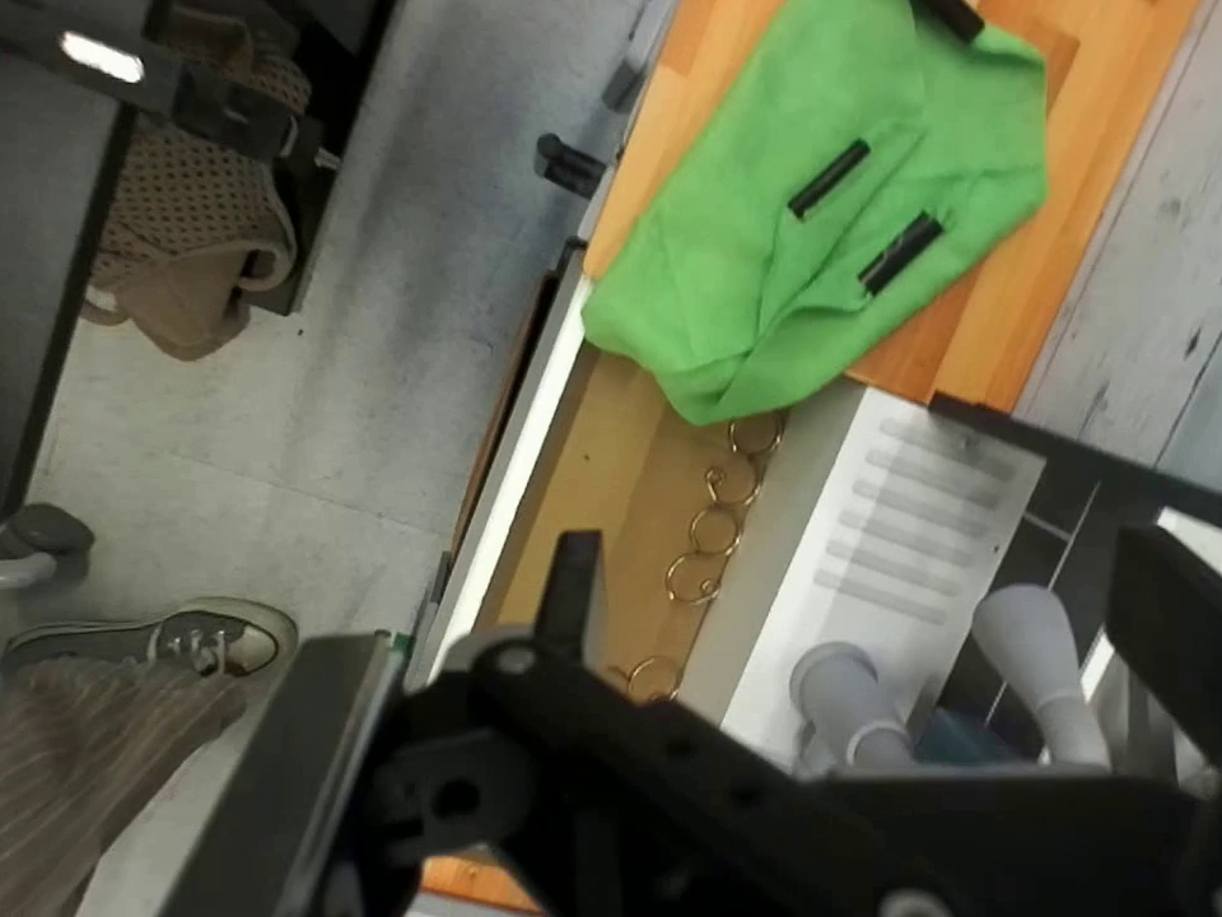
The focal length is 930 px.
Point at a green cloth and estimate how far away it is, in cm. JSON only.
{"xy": [730, 303], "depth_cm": 44.7}
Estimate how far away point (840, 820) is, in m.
0.08
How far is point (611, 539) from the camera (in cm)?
58.4
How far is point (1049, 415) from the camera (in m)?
0.49
